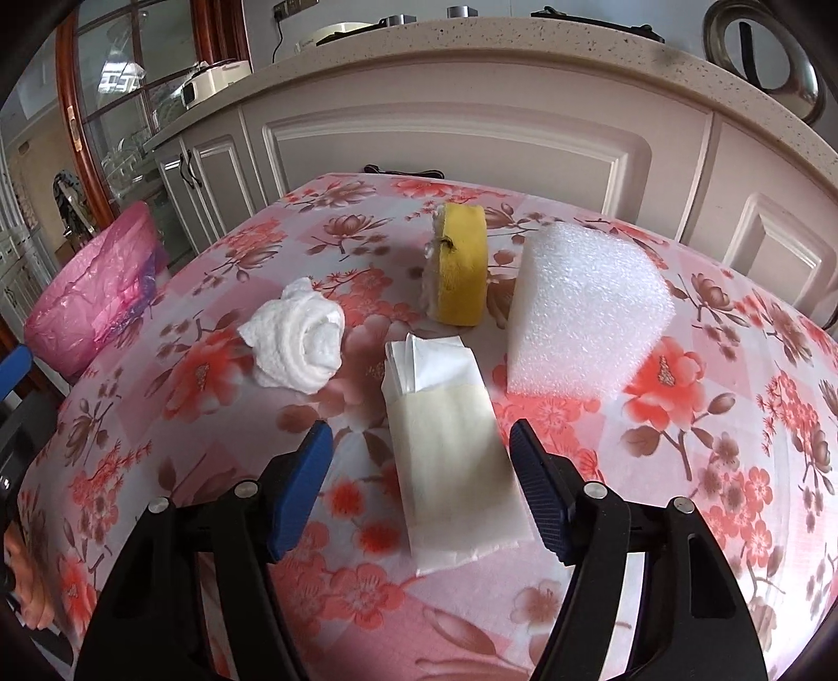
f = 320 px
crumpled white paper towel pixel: column 296, row 346
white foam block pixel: column 582, row 309
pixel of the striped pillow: not in frame
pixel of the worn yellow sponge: column 461, row 262
